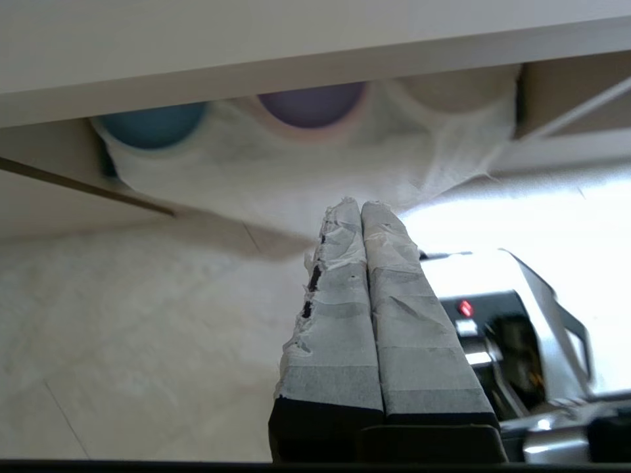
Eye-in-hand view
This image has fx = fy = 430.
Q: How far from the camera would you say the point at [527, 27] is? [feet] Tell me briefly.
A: Estimated at 1 ft.
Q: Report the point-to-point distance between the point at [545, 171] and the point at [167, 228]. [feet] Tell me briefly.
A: Straight line: 4 ft.
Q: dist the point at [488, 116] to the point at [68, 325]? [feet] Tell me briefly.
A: My estimate is 4 ft.
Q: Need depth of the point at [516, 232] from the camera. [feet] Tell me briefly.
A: Close to 4 ft.
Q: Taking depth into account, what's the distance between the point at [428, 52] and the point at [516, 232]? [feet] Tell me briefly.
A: It comes to 3 ft.
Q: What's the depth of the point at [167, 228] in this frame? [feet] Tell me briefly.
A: The camera is 4 ft from the point at [167, 228].
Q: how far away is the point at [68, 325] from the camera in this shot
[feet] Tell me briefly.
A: Maybe 4 ft.
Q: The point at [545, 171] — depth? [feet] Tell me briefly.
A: Close to 4 ft.
